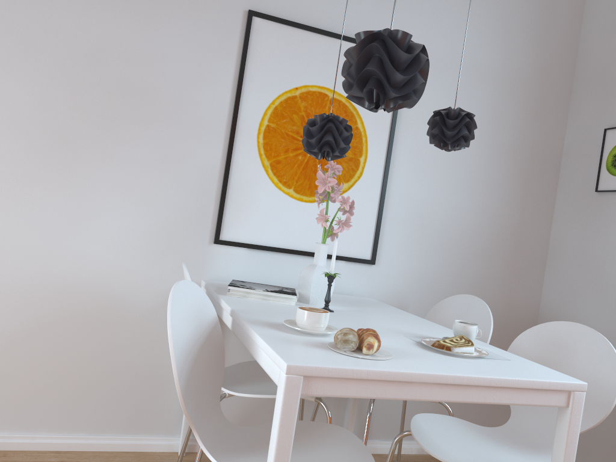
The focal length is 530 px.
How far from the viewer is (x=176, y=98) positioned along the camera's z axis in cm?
230

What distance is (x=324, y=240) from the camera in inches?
83.2

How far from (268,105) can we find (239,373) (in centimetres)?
118

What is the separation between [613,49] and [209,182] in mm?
2166

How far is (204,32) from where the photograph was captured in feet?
7.64

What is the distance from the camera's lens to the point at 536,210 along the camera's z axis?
291cm

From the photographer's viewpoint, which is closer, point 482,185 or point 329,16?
point 329,16

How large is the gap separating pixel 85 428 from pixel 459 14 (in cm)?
263

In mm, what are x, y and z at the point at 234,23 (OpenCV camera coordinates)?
(-254, -894, 2367)

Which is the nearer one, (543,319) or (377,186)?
(377,186)

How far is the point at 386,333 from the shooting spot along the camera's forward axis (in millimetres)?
1680

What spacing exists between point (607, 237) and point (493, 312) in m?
0.67

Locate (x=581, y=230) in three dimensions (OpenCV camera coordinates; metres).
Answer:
(1.50, 0.03, 2.76)

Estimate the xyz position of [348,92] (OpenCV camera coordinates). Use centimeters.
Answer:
(20, -46, 184)

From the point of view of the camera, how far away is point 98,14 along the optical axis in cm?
219

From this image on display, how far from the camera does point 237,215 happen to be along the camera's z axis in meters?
2.40

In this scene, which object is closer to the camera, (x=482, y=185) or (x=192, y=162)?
(x=192, y=162)

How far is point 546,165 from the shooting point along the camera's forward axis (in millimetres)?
2918

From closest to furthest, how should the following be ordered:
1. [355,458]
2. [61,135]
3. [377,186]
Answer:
[355,458] < [61,135] < [377,186]

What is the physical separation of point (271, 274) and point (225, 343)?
376 millimetres

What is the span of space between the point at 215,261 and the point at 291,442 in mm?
1321

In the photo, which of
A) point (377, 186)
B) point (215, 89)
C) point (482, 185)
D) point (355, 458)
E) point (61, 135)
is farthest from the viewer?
point (482, 185)

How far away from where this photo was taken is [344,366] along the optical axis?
1191 millimetres
